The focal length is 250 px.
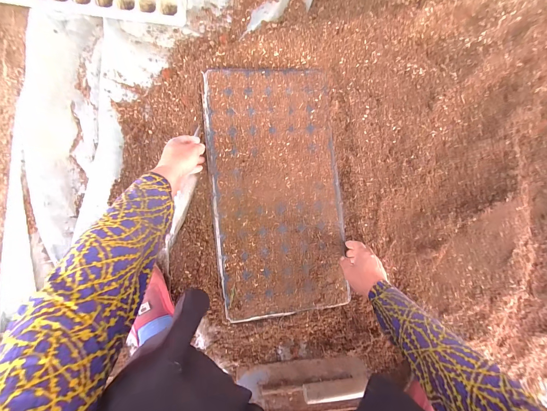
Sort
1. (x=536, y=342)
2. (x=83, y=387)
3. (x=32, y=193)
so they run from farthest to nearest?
(x=536, y=342)
(x=32, y=193)
(x=83, y=387)

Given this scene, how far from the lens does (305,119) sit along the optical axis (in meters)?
0.56

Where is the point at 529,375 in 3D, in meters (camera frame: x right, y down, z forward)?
(0.655, 0.434, 0.644)

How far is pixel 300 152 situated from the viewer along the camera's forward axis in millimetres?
557

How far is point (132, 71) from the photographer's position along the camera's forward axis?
0.54 metres

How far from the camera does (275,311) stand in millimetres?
529

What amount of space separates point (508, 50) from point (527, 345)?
71.2 cm

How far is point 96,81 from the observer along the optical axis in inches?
20.81

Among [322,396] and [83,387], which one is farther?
[322,396]

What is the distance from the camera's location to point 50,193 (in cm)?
49.5

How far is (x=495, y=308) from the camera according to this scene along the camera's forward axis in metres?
0.54

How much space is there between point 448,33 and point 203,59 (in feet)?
1.78

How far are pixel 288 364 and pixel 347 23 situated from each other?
2.536ft

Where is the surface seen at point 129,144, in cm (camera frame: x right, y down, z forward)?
(-30.6, -12.8, 53.4)

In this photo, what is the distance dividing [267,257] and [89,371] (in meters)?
0.36

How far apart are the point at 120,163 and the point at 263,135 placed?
30.6cm

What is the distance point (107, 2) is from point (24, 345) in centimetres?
61.9

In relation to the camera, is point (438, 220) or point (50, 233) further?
point (438, 220)

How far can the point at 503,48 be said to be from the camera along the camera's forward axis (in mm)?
541

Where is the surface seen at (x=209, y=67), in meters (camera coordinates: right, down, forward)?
(-0.138, -0.294, 0.538)

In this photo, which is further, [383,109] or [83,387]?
[383,109]

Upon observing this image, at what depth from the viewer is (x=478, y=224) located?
55.0 cm

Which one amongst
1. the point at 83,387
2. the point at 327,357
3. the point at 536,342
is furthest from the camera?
the point at 536,342
